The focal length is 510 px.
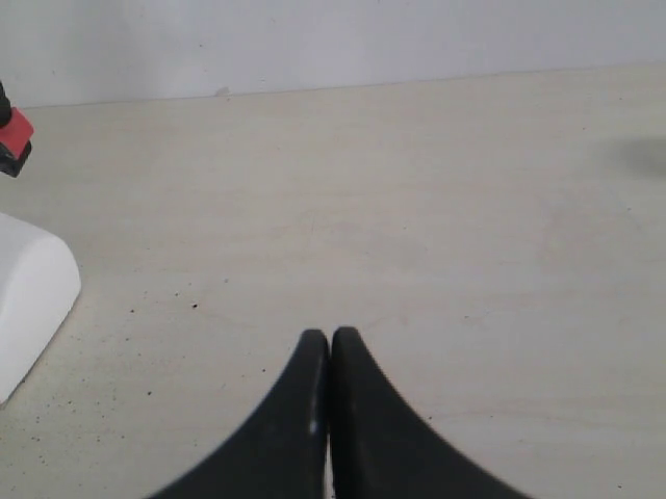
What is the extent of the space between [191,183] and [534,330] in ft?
1.136

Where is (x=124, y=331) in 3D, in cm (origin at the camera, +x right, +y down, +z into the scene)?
(-14.6, 7.3, 36.4)

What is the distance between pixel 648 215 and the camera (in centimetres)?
40.3

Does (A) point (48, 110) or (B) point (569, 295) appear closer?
(B) point (569, 295)

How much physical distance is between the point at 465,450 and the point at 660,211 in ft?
0.868

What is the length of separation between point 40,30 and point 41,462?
0.555 meters

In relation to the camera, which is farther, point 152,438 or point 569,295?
point 569,295

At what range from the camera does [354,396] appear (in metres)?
0.086

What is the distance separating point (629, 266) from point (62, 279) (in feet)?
1.312

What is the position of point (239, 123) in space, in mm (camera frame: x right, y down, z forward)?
(-110, -126, 616)

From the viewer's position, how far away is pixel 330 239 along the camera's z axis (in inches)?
16.53

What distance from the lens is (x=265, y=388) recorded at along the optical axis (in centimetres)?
31.3

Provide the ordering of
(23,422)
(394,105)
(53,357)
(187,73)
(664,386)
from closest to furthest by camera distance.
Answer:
(664,386)
(23,422)
(53,357)
(394,105)
(187,73)

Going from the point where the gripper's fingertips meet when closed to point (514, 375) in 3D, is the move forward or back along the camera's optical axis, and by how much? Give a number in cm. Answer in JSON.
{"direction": "forward", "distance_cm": 18.2}

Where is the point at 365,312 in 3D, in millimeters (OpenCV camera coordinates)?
(24, 58, 353)

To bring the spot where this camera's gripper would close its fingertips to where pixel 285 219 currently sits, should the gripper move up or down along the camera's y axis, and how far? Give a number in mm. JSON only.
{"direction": "up", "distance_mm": 39}

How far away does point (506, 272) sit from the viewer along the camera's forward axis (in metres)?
0.368

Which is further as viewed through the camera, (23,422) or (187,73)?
(187,73)

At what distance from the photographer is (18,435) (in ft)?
1.005

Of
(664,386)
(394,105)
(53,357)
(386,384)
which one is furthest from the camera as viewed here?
(394,105)

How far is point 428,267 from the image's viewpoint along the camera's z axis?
382 mm

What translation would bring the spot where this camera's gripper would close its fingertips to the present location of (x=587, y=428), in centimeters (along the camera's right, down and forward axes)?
(13.5, 7.4, 15.2)

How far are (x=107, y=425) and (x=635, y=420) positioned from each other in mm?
294

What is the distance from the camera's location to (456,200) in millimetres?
445

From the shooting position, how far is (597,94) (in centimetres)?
57.4

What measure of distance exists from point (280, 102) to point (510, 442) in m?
0.495

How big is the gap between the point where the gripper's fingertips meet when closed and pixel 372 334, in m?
0.222
